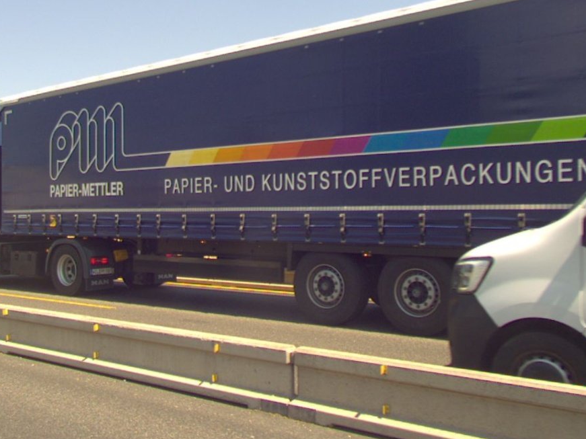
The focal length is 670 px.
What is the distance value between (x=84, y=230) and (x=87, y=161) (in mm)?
1244

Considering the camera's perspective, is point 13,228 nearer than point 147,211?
No

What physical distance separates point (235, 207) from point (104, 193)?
2.99 meters

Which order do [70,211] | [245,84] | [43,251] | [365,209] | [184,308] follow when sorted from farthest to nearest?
[43,251] → [70,211] → [184,308] → [245,84] → [365,209]

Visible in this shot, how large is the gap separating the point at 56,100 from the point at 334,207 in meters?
6.46

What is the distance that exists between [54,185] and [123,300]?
8.59ft

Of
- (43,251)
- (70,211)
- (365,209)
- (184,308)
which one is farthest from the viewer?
(43,251)

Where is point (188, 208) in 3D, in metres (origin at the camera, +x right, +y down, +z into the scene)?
(-1.69, -0.17, 10.66)

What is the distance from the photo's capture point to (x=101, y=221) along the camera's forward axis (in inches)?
465

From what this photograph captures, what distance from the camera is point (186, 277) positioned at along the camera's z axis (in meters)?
13.3

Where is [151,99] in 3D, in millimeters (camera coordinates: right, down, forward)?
(-2406, -1976, 11088)

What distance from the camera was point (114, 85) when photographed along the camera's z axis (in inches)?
456

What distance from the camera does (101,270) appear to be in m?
12.3

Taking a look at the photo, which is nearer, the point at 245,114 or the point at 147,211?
the point at 245,114

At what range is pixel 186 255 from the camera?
1130 centimetres

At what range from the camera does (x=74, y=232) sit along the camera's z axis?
12219mm

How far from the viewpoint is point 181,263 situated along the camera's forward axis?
13141 millimetres

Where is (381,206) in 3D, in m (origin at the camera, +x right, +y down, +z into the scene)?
(1.10, -0.16, 8.81)

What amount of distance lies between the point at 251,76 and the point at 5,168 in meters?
6.72

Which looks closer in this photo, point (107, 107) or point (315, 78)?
point (315, 78)

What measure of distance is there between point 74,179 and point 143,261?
6.76 feet

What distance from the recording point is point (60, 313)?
10.3 metres

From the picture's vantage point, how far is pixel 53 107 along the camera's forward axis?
494 inches
